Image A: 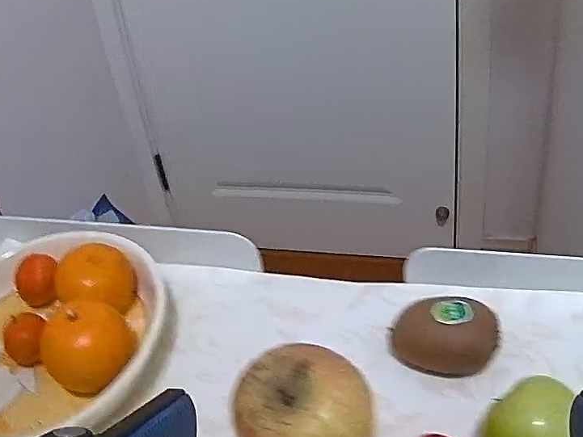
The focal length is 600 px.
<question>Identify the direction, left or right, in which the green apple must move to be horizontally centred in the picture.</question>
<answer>left</answer>
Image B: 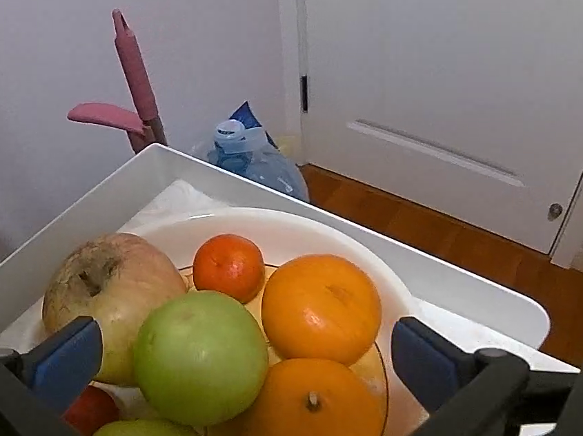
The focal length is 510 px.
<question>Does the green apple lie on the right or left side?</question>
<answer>left</answer>
